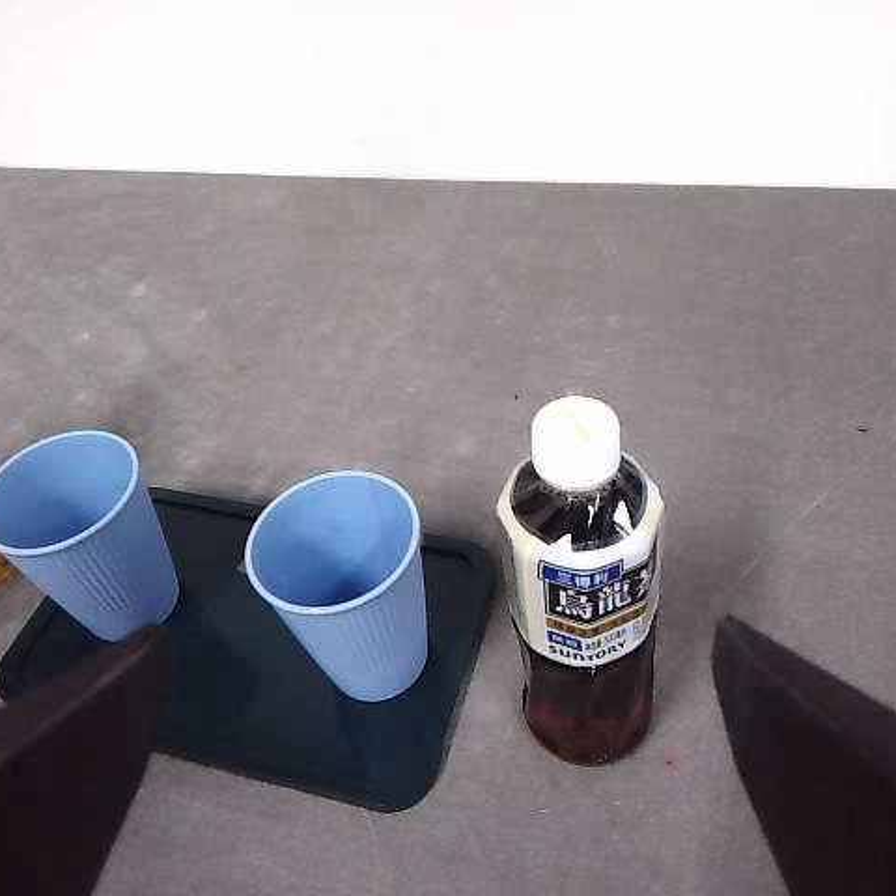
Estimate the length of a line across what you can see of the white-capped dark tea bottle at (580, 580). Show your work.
True size ≈ 5.9 cm
Endpoints: (506, 580), (659, 580)
Size in pixels = 659 − 506 = 153 px
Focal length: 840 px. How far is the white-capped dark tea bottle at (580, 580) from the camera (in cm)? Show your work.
Depth = focal length × true size / size in pixels = 840 × 5.9 / 153 = 32.4 cm
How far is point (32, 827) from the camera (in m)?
0.089
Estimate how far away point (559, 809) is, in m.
0.403
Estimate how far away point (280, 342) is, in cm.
67.2
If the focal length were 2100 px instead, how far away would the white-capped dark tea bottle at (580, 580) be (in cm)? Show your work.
Depth = focal length × true size / size in pixels = 2100 × 5.9 / 153 = 81.0 cm
